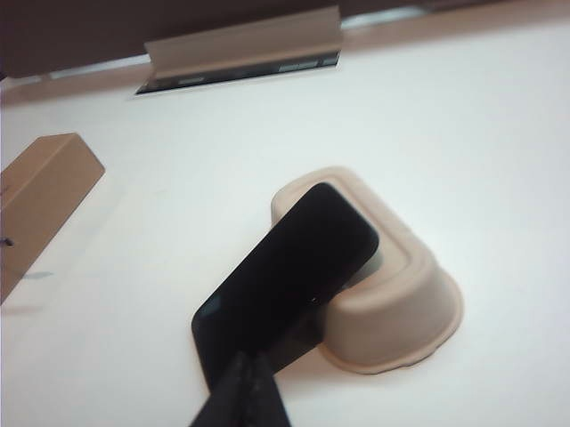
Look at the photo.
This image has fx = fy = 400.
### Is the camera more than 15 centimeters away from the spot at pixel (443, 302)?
yes

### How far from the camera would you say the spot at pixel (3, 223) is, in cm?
about 43 centimeters

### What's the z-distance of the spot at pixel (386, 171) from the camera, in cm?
about 42 centimeters

